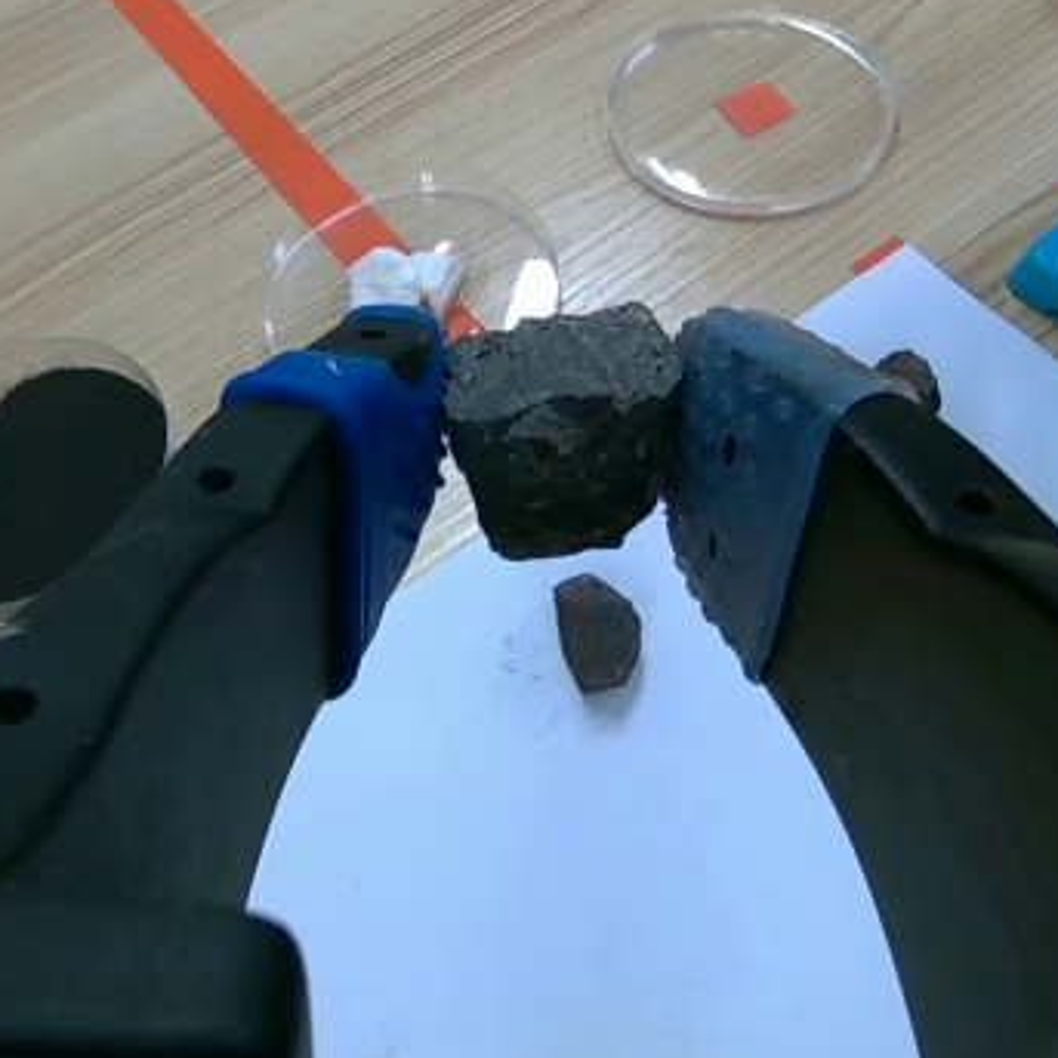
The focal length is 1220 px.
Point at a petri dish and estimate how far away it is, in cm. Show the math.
Location: (751, 112)
Edge pixels: (606, 112), (896, 112)
Span in the image = 896 - 606 = 290 px
Actual span ≈ 9.3 cm
Distance from the camera = focal length × actual span / span in the image = 1220 × 9.3 / 290 = 39.1 cm
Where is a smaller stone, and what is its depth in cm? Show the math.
Location: (599, 621)
Edge pixels: (590, 573), (609, 689)
Span in the image = √((609 - 590)² + (689 - 573)²) = 118 px
Actual span ≈ 2.7 cm
Distance from the camera = focal length × actual span / span in the image = 1220 × 2.7 / 118 = 27.9 cm
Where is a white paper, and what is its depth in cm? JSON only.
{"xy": [522, 871], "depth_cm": 27.2}
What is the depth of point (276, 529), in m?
0.10
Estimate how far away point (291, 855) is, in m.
0.28
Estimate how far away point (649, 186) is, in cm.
38.7
